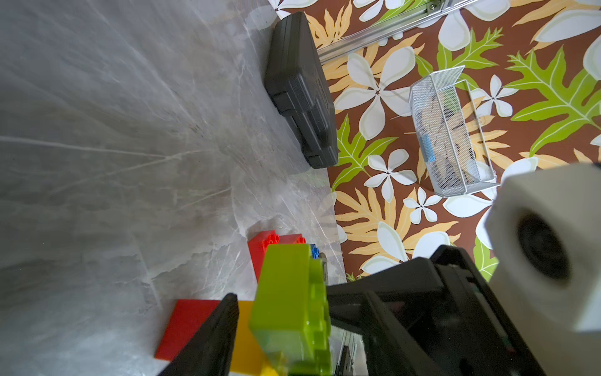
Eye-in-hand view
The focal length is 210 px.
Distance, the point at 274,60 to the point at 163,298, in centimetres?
33.0

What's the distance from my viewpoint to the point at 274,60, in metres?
0.339

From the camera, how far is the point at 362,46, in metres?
0.642

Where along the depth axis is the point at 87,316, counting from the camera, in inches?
4.1

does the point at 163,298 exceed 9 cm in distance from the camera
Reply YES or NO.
YES

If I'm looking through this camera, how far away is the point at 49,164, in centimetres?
10.0

